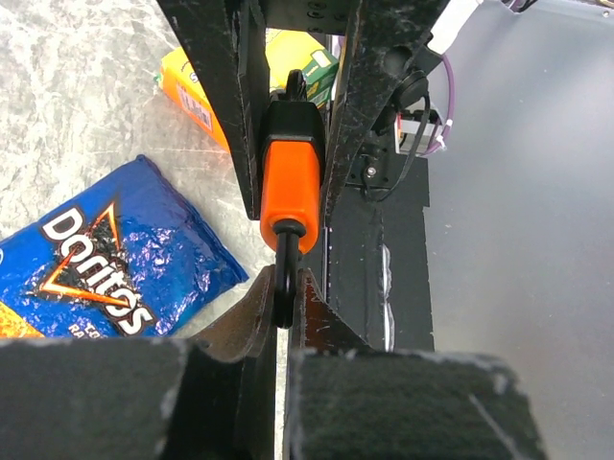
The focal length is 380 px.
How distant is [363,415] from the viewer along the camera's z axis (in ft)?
0.104

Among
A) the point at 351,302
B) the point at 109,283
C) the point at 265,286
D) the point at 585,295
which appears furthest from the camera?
the point at 585,295

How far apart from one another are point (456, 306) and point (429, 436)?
422mm

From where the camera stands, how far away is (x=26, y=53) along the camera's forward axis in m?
0.428

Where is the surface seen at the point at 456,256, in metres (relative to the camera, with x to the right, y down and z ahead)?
(0.175, 0.028, 0.436)

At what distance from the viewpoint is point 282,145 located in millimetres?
122

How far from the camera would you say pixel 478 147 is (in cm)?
49.1

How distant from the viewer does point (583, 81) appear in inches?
22.21

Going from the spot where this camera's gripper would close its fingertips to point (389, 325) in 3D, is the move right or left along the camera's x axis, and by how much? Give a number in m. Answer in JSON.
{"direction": "right", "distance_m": 0.094}

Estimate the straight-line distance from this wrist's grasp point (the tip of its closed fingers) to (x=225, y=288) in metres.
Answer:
0.223

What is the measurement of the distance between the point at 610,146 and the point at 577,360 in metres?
0.319

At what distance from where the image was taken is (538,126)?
1.706 feet

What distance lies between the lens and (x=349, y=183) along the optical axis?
17.16 inches

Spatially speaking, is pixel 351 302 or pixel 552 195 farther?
pixel 552 195

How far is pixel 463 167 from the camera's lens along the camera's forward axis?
47.6 centimetres

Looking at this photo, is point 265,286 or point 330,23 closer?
point 265,286

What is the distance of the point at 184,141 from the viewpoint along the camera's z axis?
427 mm

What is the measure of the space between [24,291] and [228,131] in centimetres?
30.4

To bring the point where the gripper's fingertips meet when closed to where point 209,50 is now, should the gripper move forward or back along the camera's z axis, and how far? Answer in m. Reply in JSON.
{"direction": "back", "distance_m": 0.050}

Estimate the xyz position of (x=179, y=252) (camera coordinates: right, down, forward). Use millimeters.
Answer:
(-118, 19, 351)

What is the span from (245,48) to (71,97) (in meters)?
0.415

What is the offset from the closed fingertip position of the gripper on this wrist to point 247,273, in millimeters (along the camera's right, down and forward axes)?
(-55, 25, 243)

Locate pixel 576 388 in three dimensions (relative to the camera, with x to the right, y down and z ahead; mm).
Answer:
(299, 173, 410)

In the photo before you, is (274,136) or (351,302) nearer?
(274,136)

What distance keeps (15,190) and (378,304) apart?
0.394 meters

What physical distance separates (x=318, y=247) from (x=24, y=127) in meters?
0.344

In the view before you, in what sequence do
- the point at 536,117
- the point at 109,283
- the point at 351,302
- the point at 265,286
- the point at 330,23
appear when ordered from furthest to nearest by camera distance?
the point at 536,117 > the point at 351,302 > the point at 109,283 > the point at 330,23 > the point at 265,286
